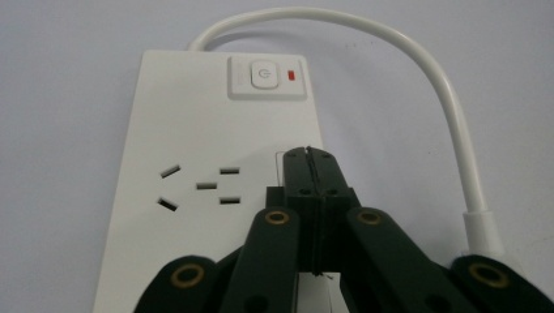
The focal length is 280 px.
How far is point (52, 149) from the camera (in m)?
0.135
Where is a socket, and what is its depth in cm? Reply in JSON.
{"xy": [199, 188], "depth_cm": 11.0}
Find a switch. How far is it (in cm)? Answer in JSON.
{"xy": [264, 76], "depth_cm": 13.9}
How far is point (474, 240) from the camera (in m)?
0.110
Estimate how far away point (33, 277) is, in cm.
10.9
